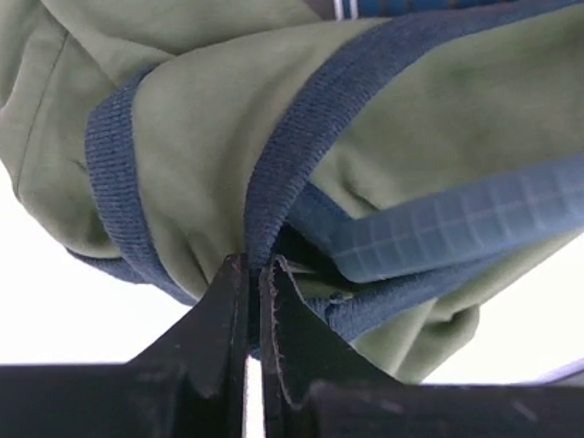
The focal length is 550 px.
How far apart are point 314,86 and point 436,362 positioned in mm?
137

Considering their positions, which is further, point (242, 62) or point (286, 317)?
point (242, 62)

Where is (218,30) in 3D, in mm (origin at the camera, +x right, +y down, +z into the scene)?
(-22, -56, 162)

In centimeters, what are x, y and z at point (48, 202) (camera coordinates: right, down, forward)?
(-7.1, -0.5, 15.5)

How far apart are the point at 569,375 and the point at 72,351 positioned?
230 mm

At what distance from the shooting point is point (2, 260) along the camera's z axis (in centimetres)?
18.2

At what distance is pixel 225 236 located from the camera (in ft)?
0.490

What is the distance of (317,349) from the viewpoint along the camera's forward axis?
3.40 inches

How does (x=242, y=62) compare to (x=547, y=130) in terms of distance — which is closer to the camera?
(x=242, y=62)

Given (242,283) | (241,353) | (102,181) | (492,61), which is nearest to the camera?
(241,353)

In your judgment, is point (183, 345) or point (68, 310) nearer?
point (183, 345)

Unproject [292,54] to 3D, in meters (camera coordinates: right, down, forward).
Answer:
(0.000, -0.046, 0.153)

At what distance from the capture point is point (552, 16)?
0.609ft

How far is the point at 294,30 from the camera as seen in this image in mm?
158

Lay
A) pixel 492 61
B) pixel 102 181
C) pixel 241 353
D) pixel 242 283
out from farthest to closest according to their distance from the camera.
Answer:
pixel 492 61 > pixel 102 181 > pixel 242 283 > pixel 241 353

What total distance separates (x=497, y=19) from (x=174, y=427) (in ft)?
0.584

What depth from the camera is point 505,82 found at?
0.189 m

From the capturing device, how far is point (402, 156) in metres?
0.186

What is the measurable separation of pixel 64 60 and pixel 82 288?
83 mm

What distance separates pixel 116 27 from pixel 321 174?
75 mm

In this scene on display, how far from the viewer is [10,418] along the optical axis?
0.031 metres

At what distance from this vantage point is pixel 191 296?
0.156m

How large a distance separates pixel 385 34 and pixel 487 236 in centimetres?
6.8
